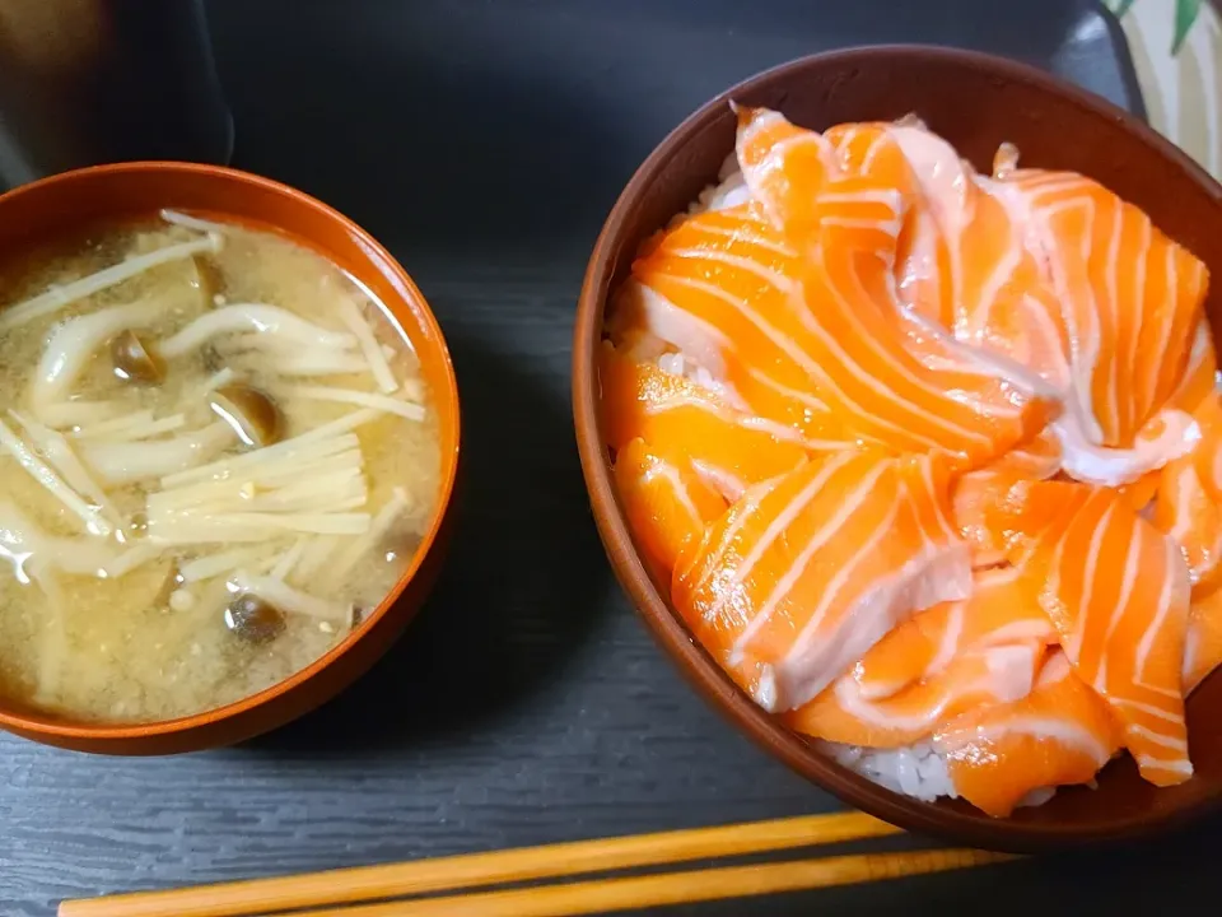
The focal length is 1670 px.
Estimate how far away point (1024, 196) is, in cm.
35.5
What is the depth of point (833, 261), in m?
0.333
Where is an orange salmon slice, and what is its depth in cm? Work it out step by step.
Position in the image: (866, 306)
Endpoints: (749, 110), (970, 464)
Size in pixels = √((970 - 749)² + (464 - 110)²) = 417 px
Physical size ≈ 8.3 cm
Depth = focal length · physical size / size in pixels = 1670 · 8.3 / 417 = 33.2 cm
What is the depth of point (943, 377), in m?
0.336
